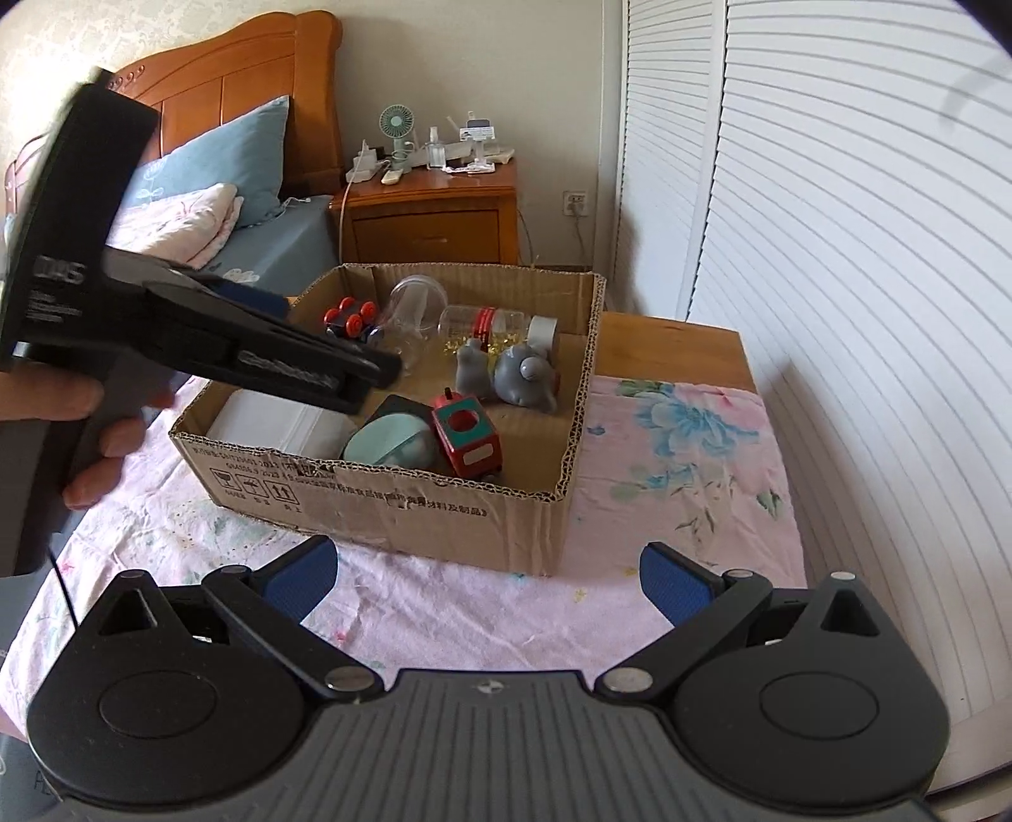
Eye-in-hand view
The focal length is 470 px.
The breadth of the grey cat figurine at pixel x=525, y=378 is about 4.2 centimetres.
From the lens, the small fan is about 108.6 centimetres away.
